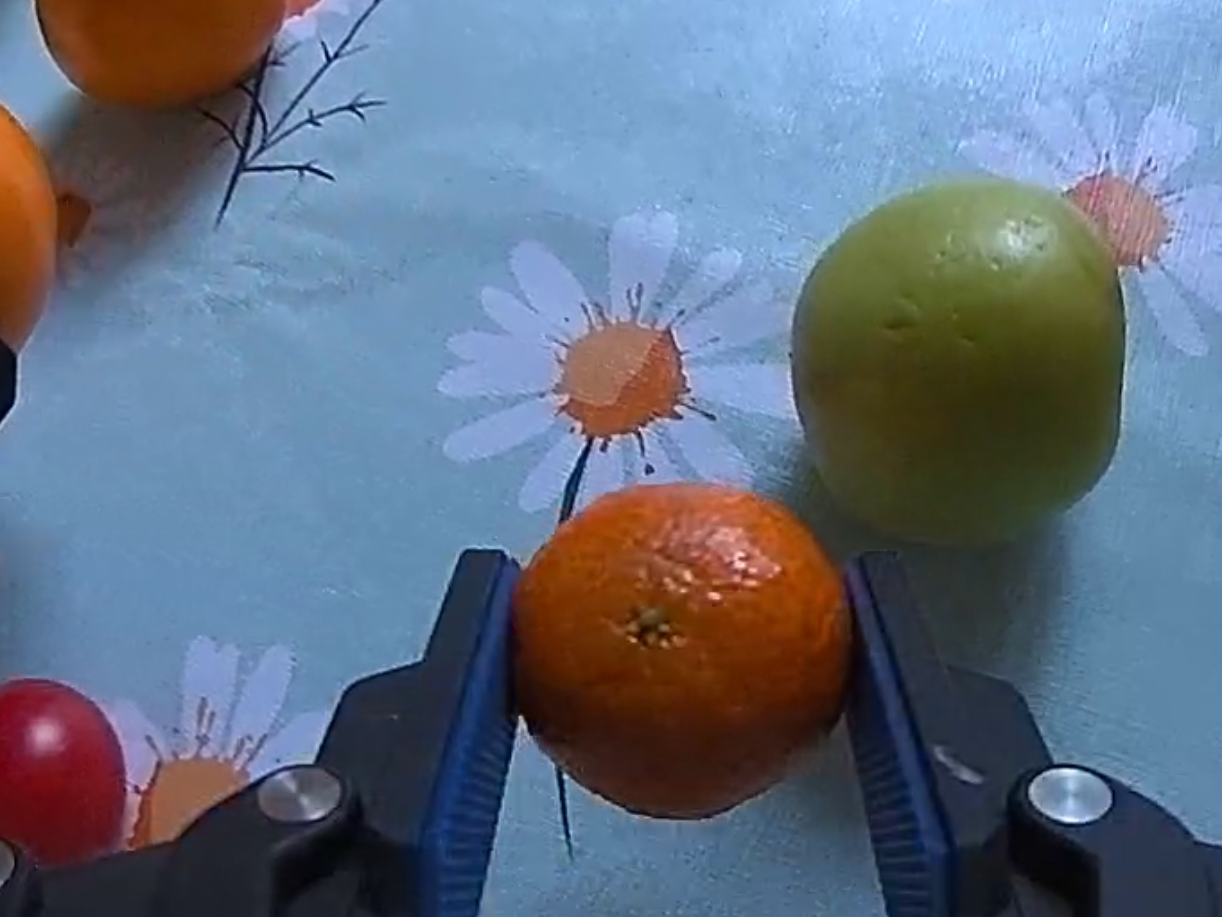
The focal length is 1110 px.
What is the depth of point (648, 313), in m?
0.193
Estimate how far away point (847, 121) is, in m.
0.214
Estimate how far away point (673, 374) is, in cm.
18.7
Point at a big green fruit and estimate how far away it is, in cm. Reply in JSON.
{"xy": [962, 327], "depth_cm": 13.3}
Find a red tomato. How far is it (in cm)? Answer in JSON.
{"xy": [36, 758], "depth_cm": 13.2}
